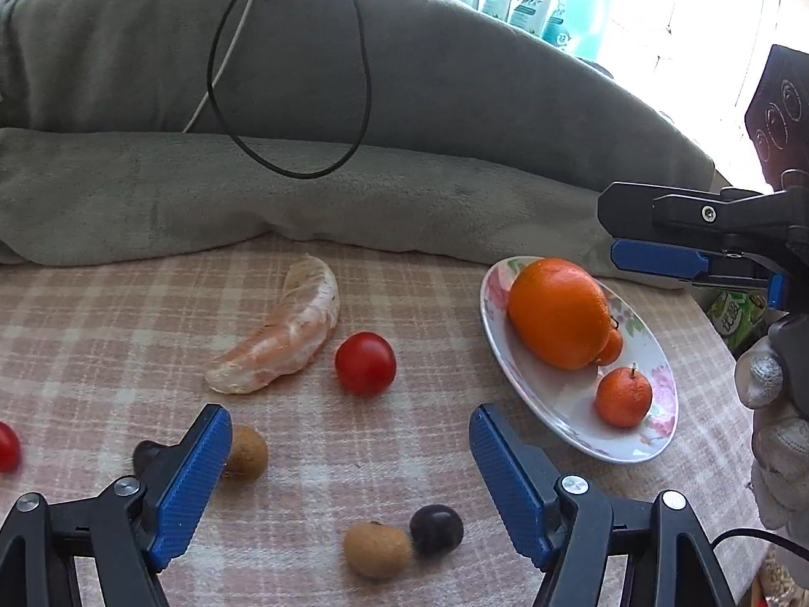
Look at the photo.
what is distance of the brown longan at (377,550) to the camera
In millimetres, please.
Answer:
It's about 124 mm away.
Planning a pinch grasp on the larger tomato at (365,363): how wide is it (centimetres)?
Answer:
Just about 3.1 cm.
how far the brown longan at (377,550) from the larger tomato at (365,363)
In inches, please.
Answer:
It's about 3.6 in.
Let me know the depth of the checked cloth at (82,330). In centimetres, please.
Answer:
I'd estimate 18.5 cm.
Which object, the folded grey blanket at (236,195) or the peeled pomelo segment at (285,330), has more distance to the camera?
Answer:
The folded grey blanket is deeper.
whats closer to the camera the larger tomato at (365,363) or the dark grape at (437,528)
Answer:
the dark grape
